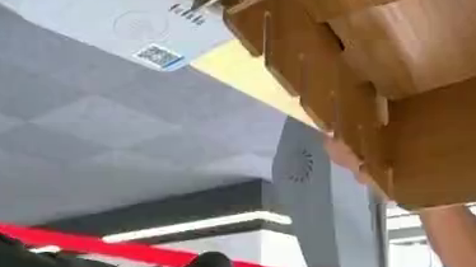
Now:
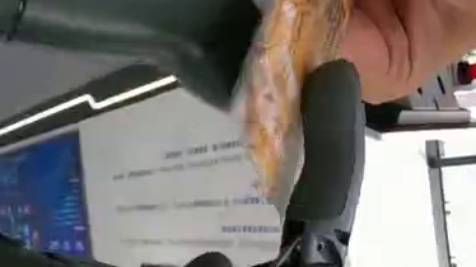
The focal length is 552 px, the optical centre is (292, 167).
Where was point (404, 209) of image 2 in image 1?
out of view
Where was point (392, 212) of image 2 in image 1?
out of view
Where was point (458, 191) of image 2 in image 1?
out of view
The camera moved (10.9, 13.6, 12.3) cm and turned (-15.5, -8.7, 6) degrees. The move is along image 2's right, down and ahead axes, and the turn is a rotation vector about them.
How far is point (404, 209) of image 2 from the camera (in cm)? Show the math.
Same point in image 1: out of view, so can't triangulate
Depth ≈ 385.1 cm
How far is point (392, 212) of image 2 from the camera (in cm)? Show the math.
Same point in image 1: out of view, so can't triangulate
Depth ≈ 373.6 cm
